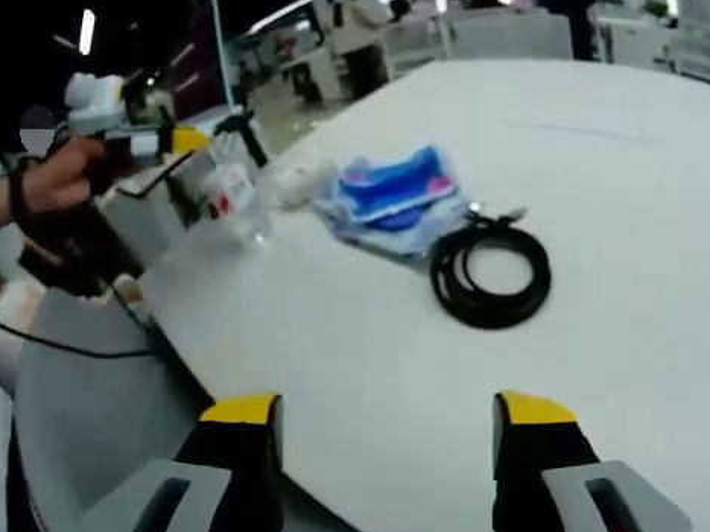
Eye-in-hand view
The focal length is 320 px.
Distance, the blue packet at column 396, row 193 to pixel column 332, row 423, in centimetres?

~26.2 centimetres

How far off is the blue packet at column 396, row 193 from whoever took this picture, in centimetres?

~37.2 centimetres

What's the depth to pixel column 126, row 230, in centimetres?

~143.4 centimetres

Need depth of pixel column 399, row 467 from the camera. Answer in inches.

~7.1 inches

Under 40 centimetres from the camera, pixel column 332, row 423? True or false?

true

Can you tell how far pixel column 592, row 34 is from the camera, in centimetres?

~161.9 centimetres

